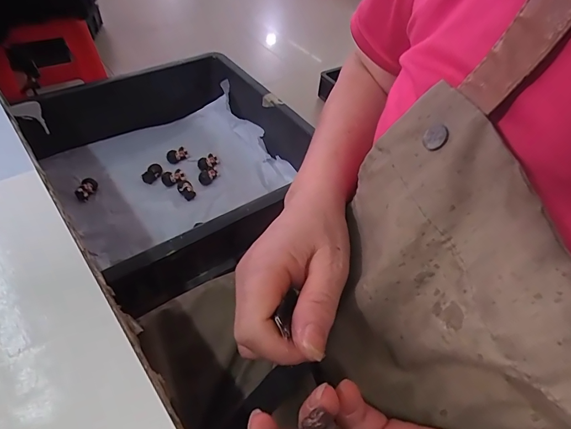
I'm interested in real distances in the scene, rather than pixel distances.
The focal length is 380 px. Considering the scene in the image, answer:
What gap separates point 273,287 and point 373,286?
0.184 ft

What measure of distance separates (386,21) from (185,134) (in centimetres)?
53.8

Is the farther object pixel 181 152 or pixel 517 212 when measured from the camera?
pixel 181 152

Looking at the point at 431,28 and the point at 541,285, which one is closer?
the point at 541,285

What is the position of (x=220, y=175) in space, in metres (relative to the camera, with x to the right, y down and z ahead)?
(-0.121, -0.072, 0.697)

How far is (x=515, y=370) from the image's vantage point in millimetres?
158

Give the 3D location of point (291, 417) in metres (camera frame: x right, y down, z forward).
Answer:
(0.005, 0.166, 0.310)

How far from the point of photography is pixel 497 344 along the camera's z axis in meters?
0.160

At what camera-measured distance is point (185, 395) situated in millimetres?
349

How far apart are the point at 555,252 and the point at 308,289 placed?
11.4 centimetres

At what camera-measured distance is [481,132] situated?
6.51 inches

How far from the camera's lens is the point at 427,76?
7.97 inches

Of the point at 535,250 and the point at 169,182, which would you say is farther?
the point at 169,182

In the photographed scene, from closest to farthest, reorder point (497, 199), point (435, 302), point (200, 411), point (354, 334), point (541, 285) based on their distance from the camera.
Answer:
1. point (541, 285)
2. point (497, 199)
3. point (435, 302)
4. point (354, 334)
5. point (200, 411)

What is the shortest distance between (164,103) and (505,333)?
71.9 cm

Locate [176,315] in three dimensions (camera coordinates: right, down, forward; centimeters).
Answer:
(-11.1, 10.4, 38.7)

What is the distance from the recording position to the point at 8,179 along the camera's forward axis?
0.847ft

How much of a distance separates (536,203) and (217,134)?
0.646 m

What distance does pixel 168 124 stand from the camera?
787mm

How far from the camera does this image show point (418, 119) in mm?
193

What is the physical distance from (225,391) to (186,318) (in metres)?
0.082

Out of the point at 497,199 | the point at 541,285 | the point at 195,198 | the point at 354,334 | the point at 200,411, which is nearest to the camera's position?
the point at 541,285

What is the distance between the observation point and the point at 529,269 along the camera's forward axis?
0.145m
